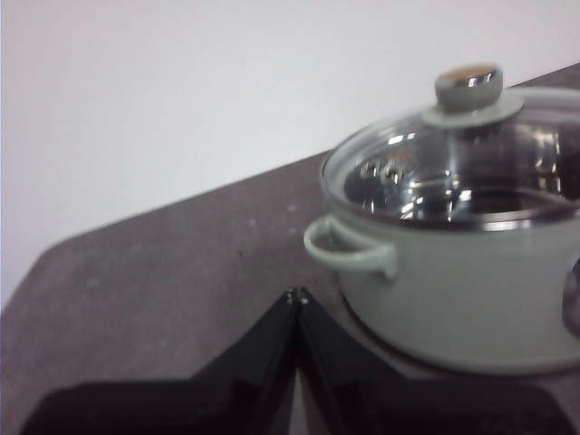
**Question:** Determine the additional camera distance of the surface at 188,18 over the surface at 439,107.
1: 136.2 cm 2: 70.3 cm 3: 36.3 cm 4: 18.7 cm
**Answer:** 3

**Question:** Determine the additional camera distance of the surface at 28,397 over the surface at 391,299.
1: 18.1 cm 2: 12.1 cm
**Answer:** 2

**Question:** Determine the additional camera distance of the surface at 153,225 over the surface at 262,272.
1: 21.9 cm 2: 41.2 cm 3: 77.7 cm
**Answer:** 1

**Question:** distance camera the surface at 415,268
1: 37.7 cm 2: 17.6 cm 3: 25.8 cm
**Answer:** 3

